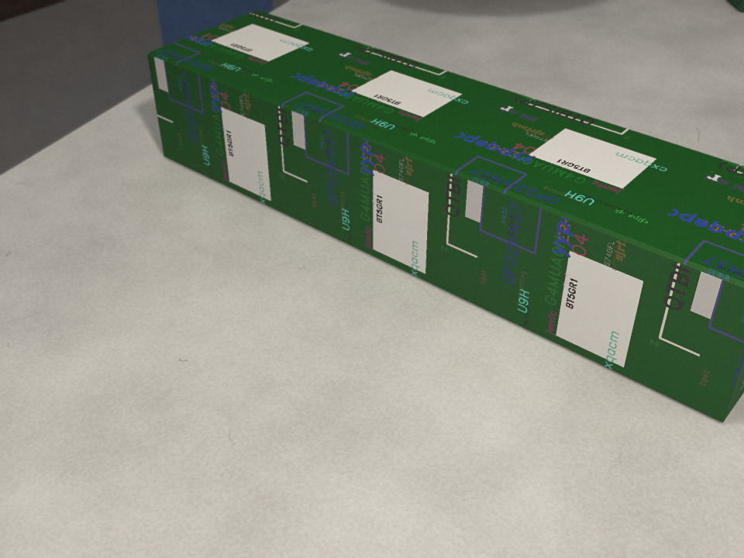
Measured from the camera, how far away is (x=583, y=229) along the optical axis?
190mm

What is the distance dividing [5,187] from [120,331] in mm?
85

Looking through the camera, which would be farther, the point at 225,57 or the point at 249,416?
the point at 225,57

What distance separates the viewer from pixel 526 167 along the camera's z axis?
0.21 m

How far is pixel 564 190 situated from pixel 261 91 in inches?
3.54

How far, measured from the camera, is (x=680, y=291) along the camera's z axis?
0.595 feet

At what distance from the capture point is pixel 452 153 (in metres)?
0.21

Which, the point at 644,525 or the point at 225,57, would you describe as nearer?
the point at 644,525

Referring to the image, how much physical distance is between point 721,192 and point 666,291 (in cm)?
3.2

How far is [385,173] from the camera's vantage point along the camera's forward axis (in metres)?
0.22

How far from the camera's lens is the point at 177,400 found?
0.647 ft

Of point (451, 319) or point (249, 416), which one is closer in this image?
point (249, 416)

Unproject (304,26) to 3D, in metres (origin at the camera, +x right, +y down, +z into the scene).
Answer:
(-0.021, -0.079, 0.278)

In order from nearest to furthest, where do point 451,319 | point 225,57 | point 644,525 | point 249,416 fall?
point 644,525, point 249,416, point 451,319, point 225,57

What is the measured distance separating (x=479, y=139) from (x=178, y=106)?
98mm

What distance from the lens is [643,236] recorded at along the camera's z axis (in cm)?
18.4

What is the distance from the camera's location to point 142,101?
1.042ft

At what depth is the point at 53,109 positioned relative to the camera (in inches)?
91.30

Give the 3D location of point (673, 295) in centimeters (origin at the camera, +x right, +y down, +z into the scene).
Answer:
(6.2, 0.3, 18.3)

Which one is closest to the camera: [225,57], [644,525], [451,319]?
[644,525]

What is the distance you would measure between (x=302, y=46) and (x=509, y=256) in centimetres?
10.2

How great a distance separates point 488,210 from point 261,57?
9.4 centimetres

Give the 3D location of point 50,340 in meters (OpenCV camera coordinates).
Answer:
(-0.078, 0.015, 0.213)
